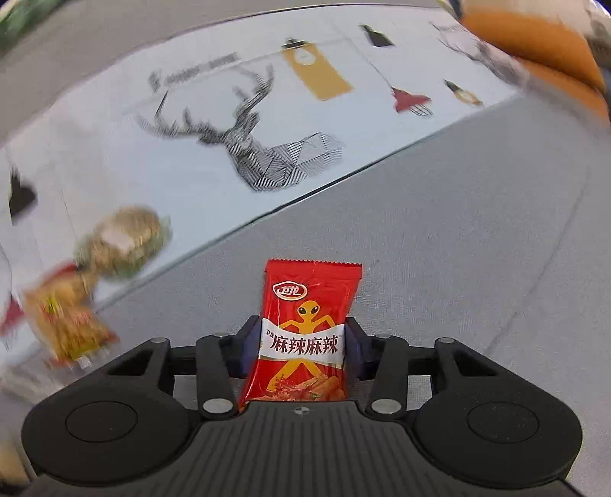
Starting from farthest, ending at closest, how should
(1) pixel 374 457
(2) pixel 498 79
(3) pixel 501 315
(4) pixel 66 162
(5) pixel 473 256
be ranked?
(2) pixel 498 79
(4) pixel 66 162
(5) pixel 473 256
(3) pixel 501 315
(1) pixel 374 457

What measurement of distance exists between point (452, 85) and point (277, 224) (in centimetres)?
41.4

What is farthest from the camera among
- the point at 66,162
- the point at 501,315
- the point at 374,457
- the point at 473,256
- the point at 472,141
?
the point at 472,141

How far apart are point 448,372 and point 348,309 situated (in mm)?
74

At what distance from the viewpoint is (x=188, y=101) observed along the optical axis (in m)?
0.293

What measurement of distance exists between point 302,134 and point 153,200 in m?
0.181

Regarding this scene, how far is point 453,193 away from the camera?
0.230 meters

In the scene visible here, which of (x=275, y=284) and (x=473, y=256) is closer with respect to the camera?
(x=275, y=284)

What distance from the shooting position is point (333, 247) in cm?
20.7

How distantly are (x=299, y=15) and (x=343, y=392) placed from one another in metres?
0.497

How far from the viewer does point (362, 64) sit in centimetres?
35.9

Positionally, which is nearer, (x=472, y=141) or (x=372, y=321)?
(x=372, y=321)

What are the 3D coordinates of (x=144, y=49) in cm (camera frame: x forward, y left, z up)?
(26.3, 21.2, 27.6)

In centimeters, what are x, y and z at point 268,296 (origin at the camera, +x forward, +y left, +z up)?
(14.2, 1.7, -2.0)

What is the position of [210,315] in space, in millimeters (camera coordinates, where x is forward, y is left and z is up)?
(178, 60, -39)

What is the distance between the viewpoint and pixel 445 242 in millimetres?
191

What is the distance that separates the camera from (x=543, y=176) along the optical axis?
23.1cm

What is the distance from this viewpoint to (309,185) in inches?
10.67

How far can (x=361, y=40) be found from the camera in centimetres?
36.8

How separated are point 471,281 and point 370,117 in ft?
0.835

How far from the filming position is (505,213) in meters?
0.202

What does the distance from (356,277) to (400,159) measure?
0.187 m

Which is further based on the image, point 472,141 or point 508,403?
point 472,141
